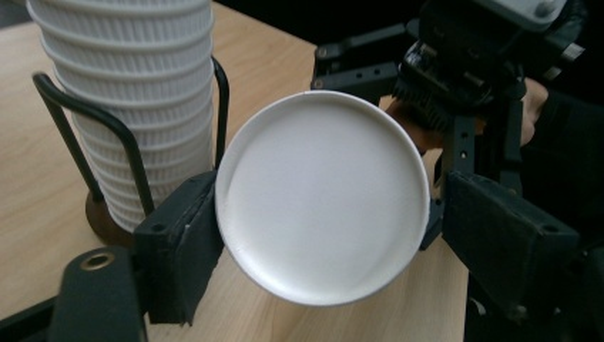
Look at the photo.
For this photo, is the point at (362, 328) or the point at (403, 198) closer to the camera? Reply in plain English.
Out of the point at (362, 328) and the point at (403, 198), closest to the camera is the point at (403, 198).
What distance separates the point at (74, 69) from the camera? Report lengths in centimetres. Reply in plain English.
The point at (74, 69) appears at a camera distance of 13.5 cm.
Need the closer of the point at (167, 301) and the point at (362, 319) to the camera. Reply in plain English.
In this photo, of the point at (167, 301) and the point at (362, 319), the one closer to the camera is the point at (167, 301).
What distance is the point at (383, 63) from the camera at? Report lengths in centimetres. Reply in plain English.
The z-distance from the camera to the point at (383, 63) is 18.4 cm.
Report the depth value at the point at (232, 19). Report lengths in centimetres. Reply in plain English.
Along the camera's viewing axis, the point at (232, 19) is 54.5 cm out.
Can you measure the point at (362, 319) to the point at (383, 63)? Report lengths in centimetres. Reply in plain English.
The distance of the point at (362, 319) from the point at (383, 63) is about 18.5 cm.
